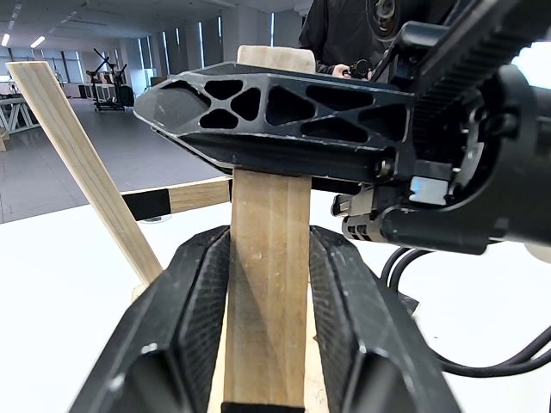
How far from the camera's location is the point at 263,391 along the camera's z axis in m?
0.09

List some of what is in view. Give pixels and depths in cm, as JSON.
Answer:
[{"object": "black-tipped crossbar", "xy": [194, 195], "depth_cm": 27.0}, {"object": "white counter", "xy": [52, 292], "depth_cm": 31.7}, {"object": "leg", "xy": [268, 345], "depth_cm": 9.3}]

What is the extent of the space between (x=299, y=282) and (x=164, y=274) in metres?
0.05

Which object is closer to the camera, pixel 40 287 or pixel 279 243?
pixel 279 243

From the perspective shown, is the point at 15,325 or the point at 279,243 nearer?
the point at 279,243

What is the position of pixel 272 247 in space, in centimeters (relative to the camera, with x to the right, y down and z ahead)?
(-0.1, 1.0, 9.3)

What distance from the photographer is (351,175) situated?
89mm

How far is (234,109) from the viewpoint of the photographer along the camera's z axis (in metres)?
0.09

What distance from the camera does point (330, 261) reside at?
0.239 ft

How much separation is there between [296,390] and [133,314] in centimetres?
6.6

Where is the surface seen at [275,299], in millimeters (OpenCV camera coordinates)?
(0, 28, 93)

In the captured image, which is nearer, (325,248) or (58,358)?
(325,248)

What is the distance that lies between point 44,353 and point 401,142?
13.52 inches

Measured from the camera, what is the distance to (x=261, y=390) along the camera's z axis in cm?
9.2

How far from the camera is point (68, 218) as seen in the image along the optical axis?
1.563 feet

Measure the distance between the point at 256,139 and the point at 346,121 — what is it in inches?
1.15

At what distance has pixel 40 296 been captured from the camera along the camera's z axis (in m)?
0.31

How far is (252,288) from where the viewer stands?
9.3 cm
